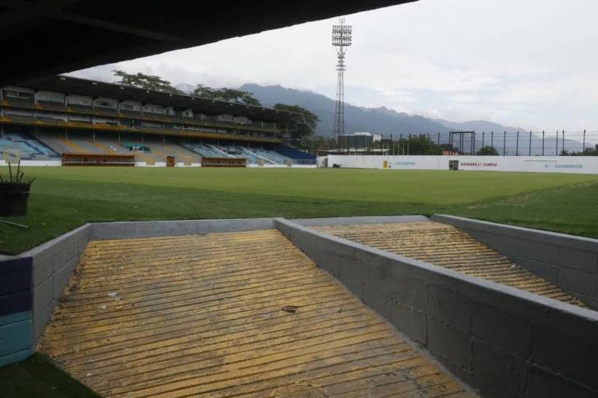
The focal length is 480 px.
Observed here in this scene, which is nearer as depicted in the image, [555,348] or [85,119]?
[555,348]

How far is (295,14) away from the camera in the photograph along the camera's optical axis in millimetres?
3790

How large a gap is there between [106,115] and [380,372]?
7637 centimetres

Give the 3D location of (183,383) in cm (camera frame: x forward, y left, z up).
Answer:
(554, 132, -212)

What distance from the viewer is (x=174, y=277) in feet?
26.8

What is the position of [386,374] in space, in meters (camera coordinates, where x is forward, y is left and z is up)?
(5.98, -1.09, -2.17)

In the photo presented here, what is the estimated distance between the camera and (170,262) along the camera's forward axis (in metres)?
8.68

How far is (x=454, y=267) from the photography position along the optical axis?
971 centimetres

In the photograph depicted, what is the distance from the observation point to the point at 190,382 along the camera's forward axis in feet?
18.3

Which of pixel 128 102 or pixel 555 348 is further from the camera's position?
pixel 128 102

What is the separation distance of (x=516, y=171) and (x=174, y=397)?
6407cm

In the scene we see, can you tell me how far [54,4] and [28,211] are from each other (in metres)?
7.60

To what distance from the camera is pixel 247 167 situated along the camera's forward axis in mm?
71236

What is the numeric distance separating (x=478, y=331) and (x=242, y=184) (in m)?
22.5

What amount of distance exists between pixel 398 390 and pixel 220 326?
8.64 feet

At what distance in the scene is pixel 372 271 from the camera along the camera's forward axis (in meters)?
7.61

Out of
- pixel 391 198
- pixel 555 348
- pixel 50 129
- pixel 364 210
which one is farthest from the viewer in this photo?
pixel 50 129

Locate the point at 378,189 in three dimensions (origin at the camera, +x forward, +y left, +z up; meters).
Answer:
(24.86, -4.10, 0.47)

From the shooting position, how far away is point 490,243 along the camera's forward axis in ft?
37.0

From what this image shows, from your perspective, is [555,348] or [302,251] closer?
[555,348]

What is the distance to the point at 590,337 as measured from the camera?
4370mm

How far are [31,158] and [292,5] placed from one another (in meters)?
59.1

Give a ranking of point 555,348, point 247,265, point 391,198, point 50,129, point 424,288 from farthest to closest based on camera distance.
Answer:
point 50,129
point 391,198
point 247,265
point 424,288
point 555,348
